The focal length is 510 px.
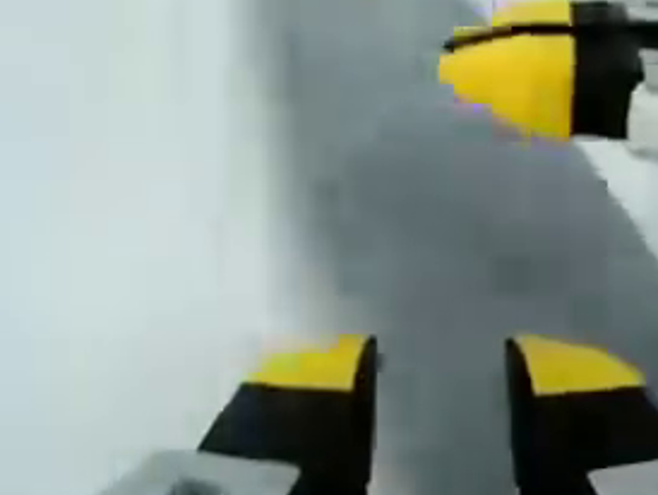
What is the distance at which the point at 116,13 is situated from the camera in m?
0.207

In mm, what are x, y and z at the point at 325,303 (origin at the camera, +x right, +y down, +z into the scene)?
(-1, 17, 150)

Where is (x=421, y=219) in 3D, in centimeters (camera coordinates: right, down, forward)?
(2.9, -0.9, 15.9)

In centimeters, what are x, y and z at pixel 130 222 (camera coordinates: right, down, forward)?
(-6.6, -0.5, 16.3)

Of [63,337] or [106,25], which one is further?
[106,25]

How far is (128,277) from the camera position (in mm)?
155

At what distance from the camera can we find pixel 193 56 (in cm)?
19.3

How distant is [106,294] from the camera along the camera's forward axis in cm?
15.3

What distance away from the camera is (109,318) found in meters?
0.150

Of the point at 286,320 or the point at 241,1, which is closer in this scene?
the point at 286,320

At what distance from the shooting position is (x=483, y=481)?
12.6 centimetres

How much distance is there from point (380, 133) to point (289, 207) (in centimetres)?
4.2

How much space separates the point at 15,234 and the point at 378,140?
138 mm

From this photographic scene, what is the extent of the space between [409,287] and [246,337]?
0.050 meters

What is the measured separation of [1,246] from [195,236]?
0.080 metres

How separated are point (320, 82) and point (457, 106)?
52 millimetres

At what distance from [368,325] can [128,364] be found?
0.073 m

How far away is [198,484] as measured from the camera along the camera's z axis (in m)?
0.071

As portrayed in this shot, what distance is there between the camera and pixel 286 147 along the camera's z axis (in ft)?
0.566

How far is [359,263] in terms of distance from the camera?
0.154 metres
